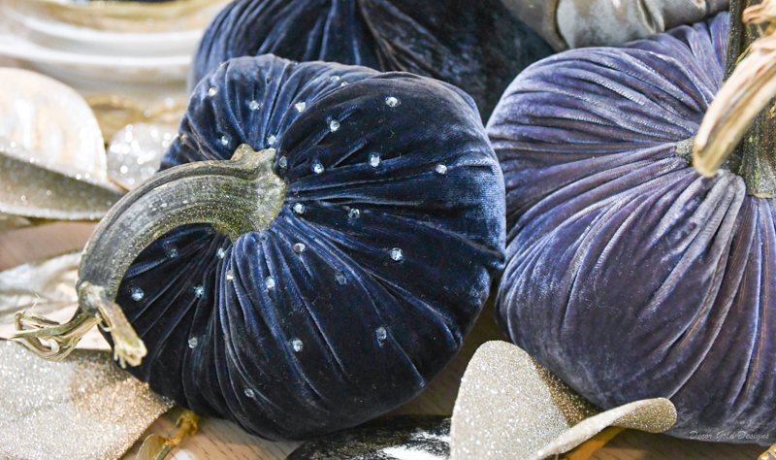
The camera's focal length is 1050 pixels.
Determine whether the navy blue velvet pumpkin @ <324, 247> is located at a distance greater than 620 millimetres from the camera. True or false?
False.
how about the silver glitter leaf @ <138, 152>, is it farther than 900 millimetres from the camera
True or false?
False.
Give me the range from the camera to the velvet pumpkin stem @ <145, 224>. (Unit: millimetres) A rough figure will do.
334 millimetres.
